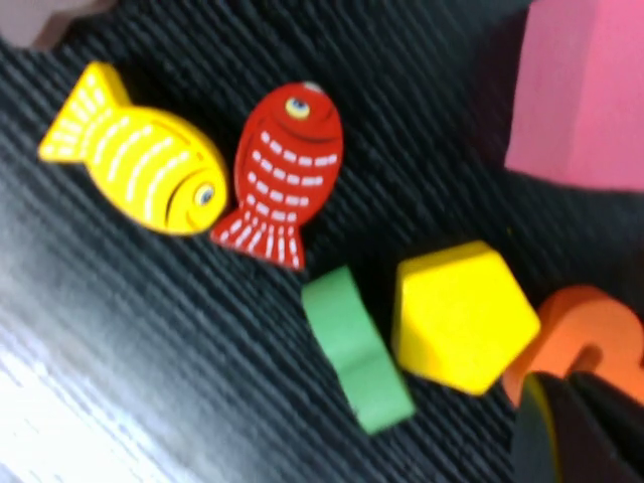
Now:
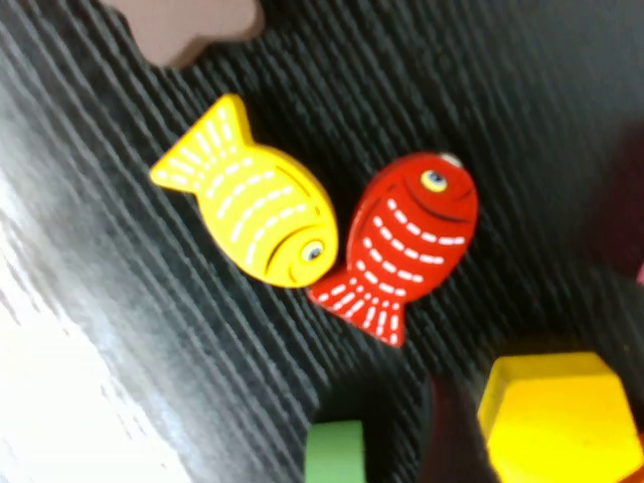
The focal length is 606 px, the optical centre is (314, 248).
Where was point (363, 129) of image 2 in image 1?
[231, 75]
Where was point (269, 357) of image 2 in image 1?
[195, 307]
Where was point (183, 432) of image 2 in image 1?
[131, 390]
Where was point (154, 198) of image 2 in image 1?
[53, 178]
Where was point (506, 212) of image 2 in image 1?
[377, 128]
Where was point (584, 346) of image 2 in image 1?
[470, 236]
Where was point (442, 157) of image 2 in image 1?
[302, 85]
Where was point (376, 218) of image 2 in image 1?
[255, 153]
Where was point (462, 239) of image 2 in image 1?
[335, 156]
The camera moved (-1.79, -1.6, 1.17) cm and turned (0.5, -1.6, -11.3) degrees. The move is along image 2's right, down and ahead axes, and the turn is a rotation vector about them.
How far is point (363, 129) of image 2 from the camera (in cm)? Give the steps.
Same point in image 1: (231, 75)
Lens distortion: small
Corrected for the turn = (231, 75) rotated by (-0.5, 1.6, 11.3) degrees = (283, 70)
Parallax in x = 283 - 363 = -80 px
Pixels from centre = 283 - 314 = -31 px
Depth = (focal length · move right - pixels from centre · move ahead) / parallax = (606 · (-1.79) - (-31) · 1.17) / (-80) = (-1084.74 - (-36.27)) / (-80) = -1048.47 / (-80) = 13.1 cm
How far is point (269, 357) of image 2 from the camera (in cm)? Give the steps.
Same point in image 1: (195, 307)
Lens distortion: small
Corrected for the turn = (195, 307) rotated by (-0.5, 1.6, 11.3) degrees = (203, 289)
Parallax in y = 289 - 357 = -68 px
Pixels from centre = 289 - 248 = 41 px
Depth = (focal length · move down - pixels from centre · move ahead) / parallax = (606 · (-1.6) - 41 · 1.17) / (-68) = (-969.6 - 47.97) / (-68) = -1017.57 / (-68) = 15.0 cm
